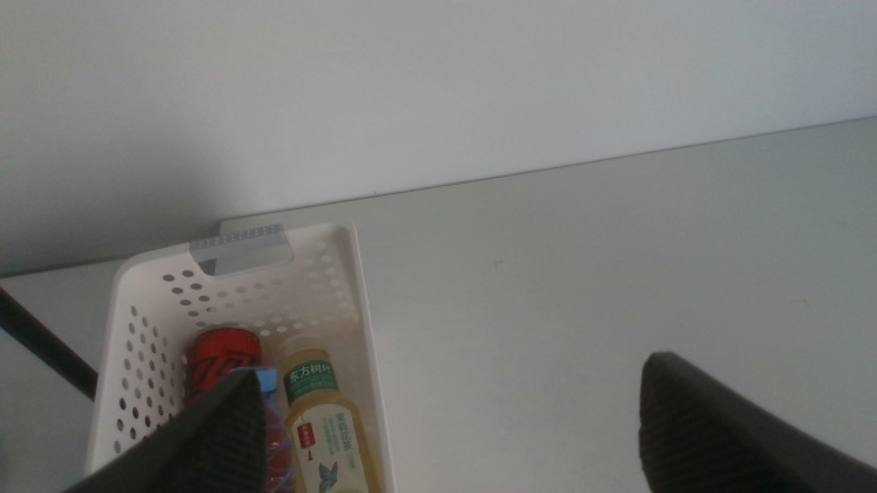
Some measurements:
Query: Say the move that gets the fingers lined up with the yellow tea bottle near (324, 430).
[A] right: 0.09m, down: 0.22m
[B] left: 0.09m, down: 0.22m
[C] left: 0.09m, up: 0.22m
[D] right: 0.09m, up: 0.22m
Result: B
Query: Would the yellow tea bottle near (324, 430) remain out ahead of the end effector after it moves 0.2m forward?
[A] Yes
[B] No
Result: A
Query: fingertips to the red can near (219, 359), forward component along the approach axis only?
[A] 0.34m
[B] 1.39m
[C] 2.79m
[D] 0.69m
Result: A
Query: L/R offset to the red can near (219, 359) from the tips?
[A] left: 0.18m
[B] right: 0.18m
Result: A
